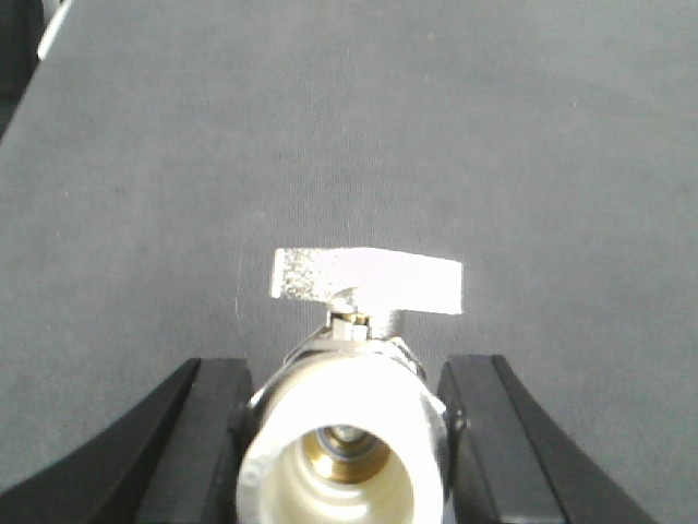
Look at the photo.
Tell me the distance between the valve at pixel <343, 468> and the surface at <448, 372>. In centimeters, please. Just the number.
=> 2.9
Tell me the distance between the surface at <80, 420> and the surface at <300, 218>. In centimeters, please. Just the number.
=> 21.8
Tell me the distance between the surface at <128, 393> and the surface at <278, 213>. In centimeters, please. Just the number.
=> 18.2
